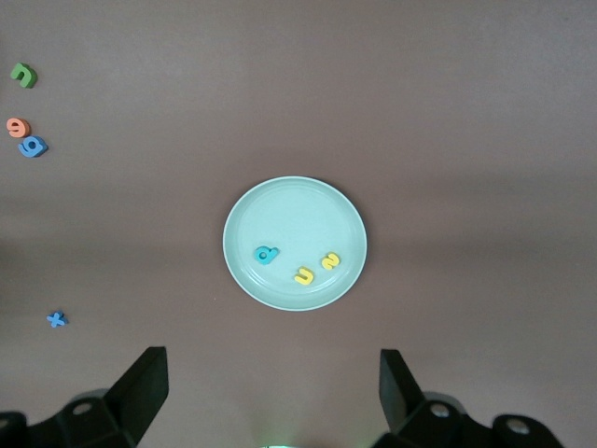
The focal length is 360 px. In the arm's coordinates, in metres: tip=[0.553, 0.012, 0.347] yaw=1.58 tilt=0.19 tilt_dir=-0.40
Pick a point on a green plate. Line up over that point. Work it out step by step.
Green plate: at (308, 201)
Going straight down, the gripper lands at: (309, 196)
Offset right in the image ≈ -0.001 m
Offset up in the image ≈ -0.007 m
Image right, in the arm's axes = (cos(yaw), sin(yaw)) = (cos(1.58), sin(1.58)) = (-0.009, 1.000)
Image up, in the arm's axes = (-sin(yaw), cos(yaw)) = (-1.000, -0.009)
Move = offset right × image right + offset up × image up = -0.001 × (-0.009, 1.000) + (-0.007) × (-1.000, -0.009) = (0.007, -0.001) m
Goal = tip + move = (0.553, 0.012) + (0.007, -0.001) = (0.560, 0.011) m
Length of the move = √(0.007² + (-0.001)²) = 0.007 m
Lined up before the move (within 0.02 m)? 0.007 < 0.02, so yes
